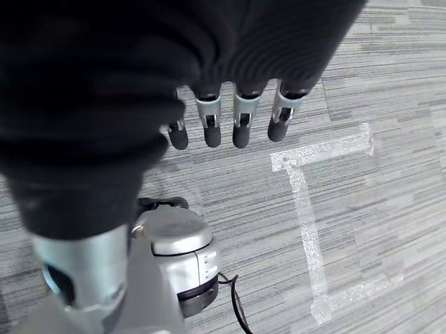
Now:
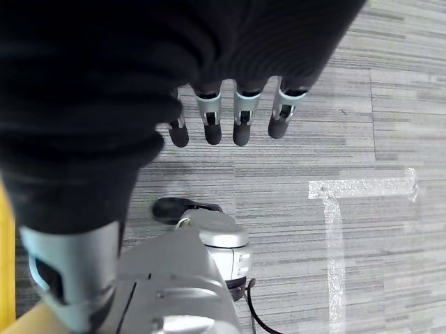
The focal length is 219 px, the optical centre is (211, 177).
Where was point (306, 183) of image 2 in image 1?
[268, 156]
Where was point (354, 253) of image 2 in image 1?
[323, 215]
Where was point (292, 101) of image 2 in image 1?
on the gripper
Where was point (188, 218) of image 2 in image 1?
[141, 226]
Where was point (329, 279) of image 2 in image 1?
[304, 245]
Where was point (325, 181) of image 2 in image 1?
[286, 151]
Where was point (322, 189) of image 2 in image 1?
[284, 160]
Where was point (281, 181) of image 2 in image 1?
[242, 159]
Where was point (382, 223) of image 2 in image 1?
[345, 181]
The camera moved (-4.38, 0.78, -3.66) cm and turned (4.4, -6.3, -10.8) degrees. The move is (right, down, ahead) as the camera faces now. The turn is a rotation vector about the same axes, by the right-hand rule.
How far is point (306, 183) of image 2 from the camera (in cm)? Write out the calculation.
Match in image 1: (268, 156)
Lens distortion: small
Corrected for the turn = (268, 156) rotated by (-4.4, 6.3, 10.8) degrees = (296, 186)
Shift in x = 296 - 306 = -10 px
Pixels from centre = 296 - 211 = 85 px
Depth = (focal length · move right - pixels from centre · move ahead) / shift = (219 · (-4.38) - 85 · (-3.66)) / (-10) = (-959.22 - (-311.1)) / (-10) = -648.12 / (-10) = 64.8 cm
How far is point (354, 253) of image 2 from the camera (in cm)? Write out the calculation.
Match in image 1: (323, 215)
Lens distortion: small
Corrected for the turn = (323, 215) rotated by (-4.4, 6.3, 10.8) degrees = (346, 260)
Shift in x = 346 - 354 = -8 px, too small to triangulate
Depth ≈ 65.4 cm
